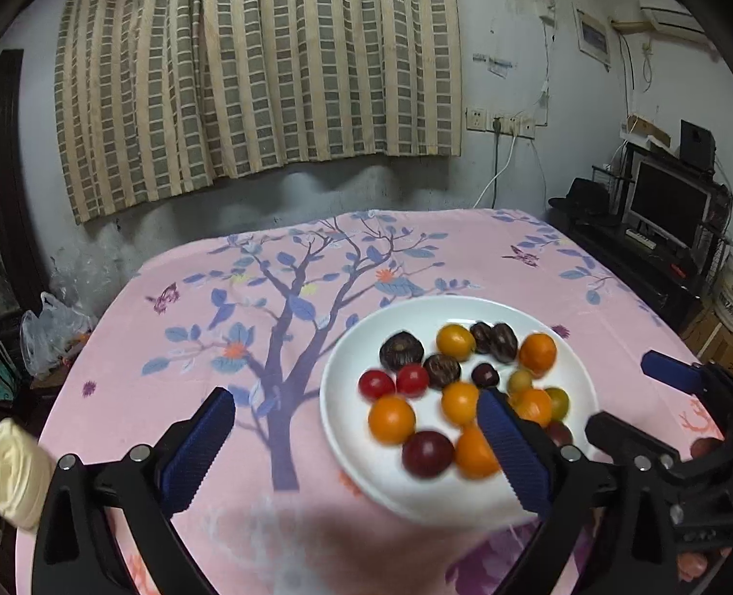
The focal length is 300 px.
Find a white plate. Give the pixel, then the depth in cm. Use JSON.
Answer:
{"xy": [350, 454], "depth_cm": 19.3}

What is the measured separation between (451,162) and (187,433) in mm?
1135

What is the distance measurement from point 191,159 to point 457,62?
838 millimetres

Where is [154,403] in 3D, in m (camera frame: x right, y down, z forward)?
(-0.226, 0.112, 0.244)

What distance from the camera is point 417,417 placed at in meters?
0.243

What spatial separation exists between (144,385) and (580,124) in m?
1.678

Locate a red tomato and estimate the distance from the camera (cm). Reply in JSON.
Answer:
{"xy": [376, 383], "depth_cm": 24.6}

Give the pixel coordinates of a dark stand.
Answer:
[624,262]

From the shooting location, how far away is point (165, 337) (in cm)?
33.0

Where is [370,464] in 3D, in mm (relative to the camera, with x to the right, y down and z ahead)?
(4, 123, 196)

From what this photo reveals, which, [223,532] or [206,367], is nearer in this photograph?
[223,532]

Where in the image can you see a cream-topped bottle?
(12, 474)

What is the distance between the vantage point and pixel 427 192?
1.047 m

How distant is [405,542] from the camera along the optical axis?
0.505 ft

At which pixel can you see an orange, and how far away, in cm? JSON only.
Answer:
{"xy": [537, 353], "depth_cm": 25.1}

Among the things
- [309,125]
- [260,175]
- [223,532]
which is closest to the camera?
[223,532]

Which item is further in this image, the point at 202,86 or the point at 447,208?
the point at 447,208

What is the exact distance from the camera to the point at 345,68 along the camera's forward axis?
0.704 m

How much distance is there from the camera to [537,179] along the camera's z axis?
106.7 cm

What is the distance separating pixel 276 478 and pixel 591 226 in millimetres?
1325

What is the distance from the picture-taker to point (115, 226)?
82.4cm

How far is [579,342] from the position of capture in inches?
11.84
